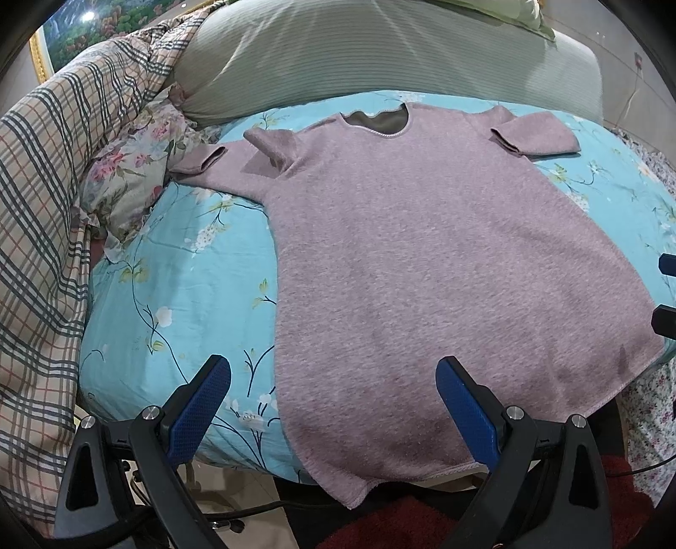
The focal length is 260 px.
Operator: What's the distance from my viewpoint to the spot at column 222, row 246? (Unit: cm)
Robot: About 32.5 centimeters
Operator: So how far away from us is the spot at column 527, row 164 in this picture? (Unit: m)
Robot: About 0.313 meters
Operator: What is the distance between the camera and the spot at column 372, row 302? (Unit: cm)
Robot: About 23.5 centimeters
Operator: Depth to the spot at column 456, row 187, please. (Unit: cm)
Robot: About 30.4 centimeters
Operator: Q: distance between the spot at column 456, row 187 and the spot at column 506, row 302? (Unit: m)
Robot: About 0.177 meters
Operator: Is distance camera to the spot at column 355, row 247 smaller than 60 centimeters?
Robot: Yes
